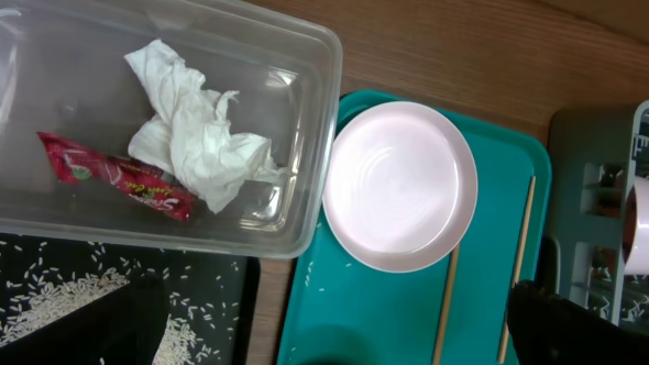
- sideways move needed to align with the white plate at <400, 192>?
[A] left 6.8 cm
[B] right 6.8 cm
- [B] right 6.8 cm
- Which is nearer to the fingers' tips: the red wrapper at <78, 163> or the tissue at <183, 141>?
[A] the tissue
[B] the red wrapper
- [A] the tissue
- how far forward must the claw go to be level with the white plate at <400, 192>
[A] 17.5 cm
[B] 74.8 cm
[C] 28.4 cm
[D] 46.1 cm
- [C] 28.4 cm
